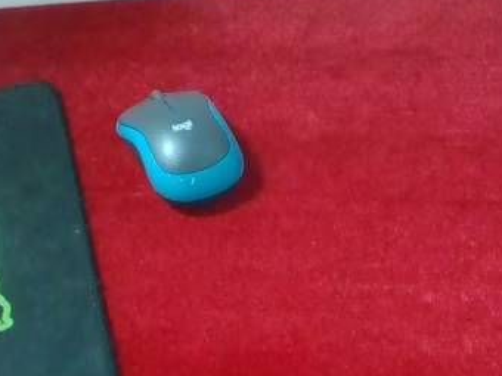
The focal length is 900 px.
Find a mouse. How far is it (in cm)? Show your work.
Location: (185, 143)
Endpoints: (144, 170), (224, 119)
Apparent size = √((224 - 144)² + (170 - 119)²) = 95 px
Real size ≈ 4.9 cm
Distance from the camera = focal length × real size / apparent size = 900 × 4.9 / 95 = 46.4 cm
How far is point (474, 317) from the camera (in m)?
0.415
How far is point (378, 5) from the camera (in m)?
0.574
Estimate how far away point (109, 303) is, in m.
0.435
